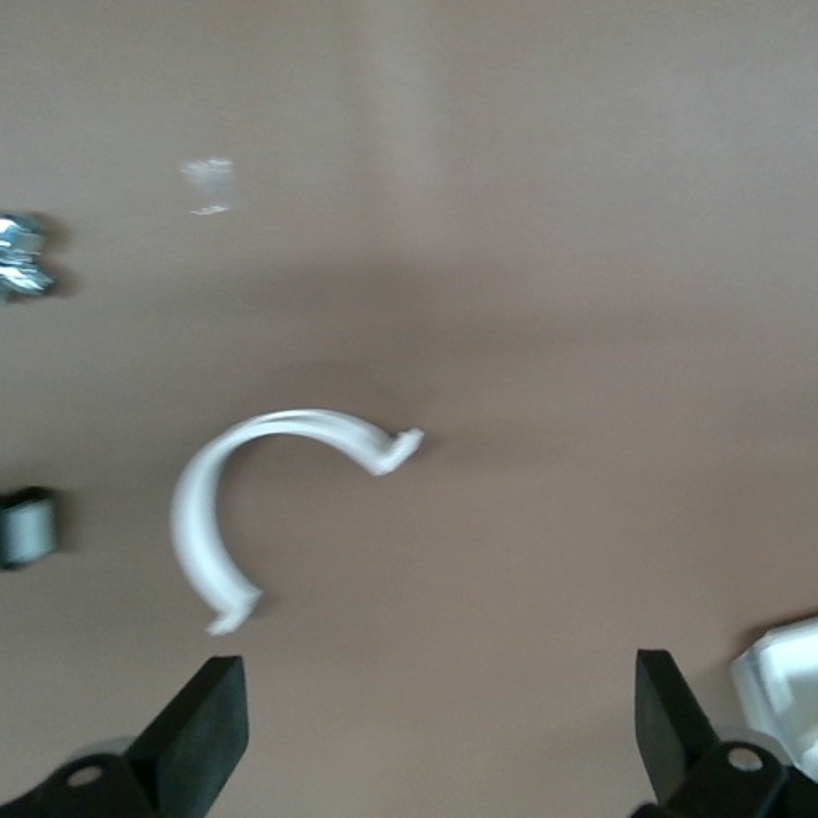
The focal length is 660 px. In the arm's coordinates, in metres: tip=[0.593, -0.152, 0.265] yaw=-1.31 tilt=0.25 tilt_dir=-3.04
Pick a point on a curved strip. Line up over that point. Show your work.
Curved strip: at (196, 512)
Spot straight below the gripper: (485, 374)
Offset right in the picture ≈ -0.193 m
Offset up in the picture ≈ -0.088 m
Picture right, in the arm's axes = (cos(yaw), sin(yaw)) = (cos(-1.31), sin(-1.31)) = (0.258, -0.966)
Picture up, in the arm's axes = (-sin(yaw), cos(yaw)) = (0.966, 0.258)
Move = offset right × picture right + offset up × picture up = -0.193 × (0.258, -0.966) + (-0.088) × (0.966, 0.258) = (-0.135, 0.164) m
Target = tip + move = (0.593, -0.152) + (-0.135, 0.164) = (0.458, 0.012) m
Length of the move = √((-0.135)² + 0.164²) = 0.212 m
Lined up to begin with (within 0.02 m)? 0.212 ≥ 0.02, so no
